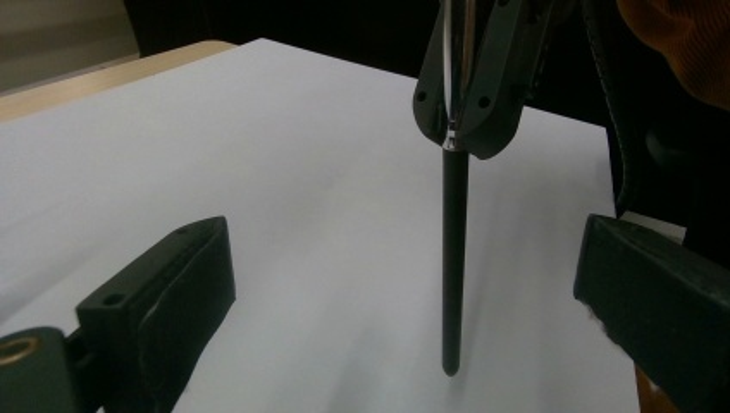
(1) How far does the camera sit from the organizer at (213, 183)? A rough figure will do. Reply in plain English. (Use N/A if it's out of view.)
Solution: N/A
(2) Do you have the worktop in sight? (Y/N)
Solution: Y
